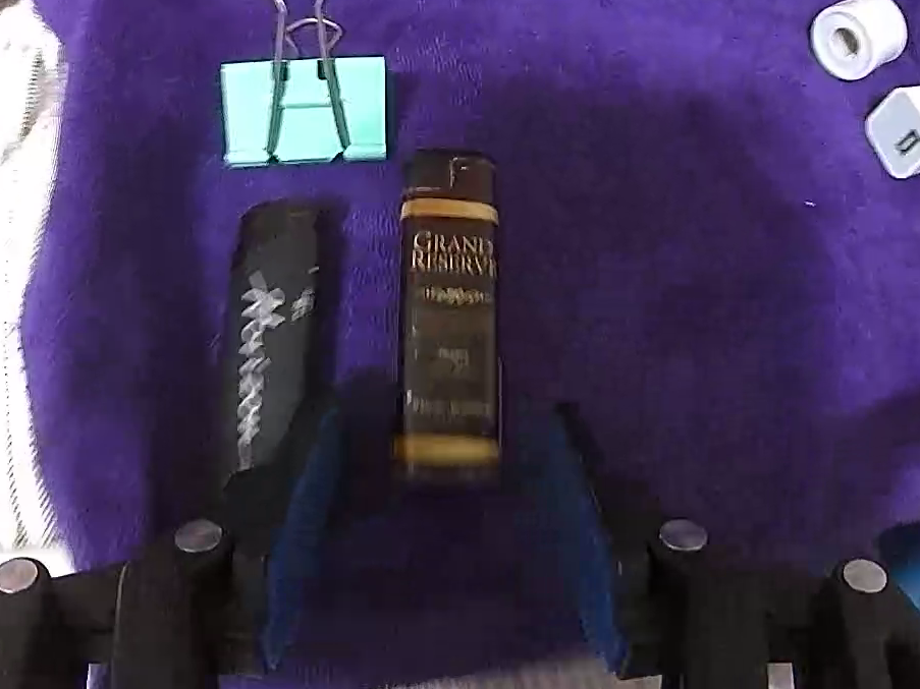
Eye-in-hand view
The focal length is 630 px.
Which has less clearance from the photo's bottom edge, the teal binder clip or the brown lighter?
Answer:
The brown lighter.
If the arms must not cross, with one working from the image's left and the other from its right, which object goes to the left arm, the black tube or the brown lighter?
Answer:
The black tube.
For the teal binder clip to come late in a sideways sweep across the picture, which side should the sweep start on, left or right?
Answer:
Right.
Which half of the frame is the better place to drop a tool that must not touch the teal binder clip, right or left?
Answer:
Right.
